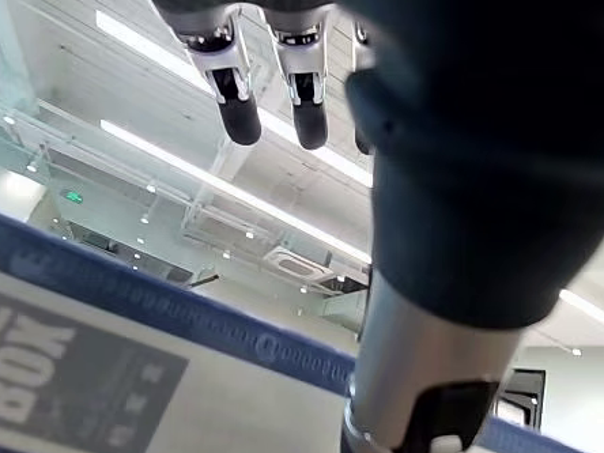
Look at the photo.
What's the camera's distance to the spot at pixel x=406, y=404, in inches? Number only.
Answer:
3.3
Find which of the spot at pixel x=444, y=380 and the spot at pixel x=64, y=437 lies farther from the camera.
Answer:
spot at pixel x=64, y=437
Under 1 inch from the camera, the spot at pixel x=468, y=396? True or false?
Answer:
False.
What depth does the camera see the spot at pixel x=222, y=441 at, in inches? Number only.
Answer:
5.3
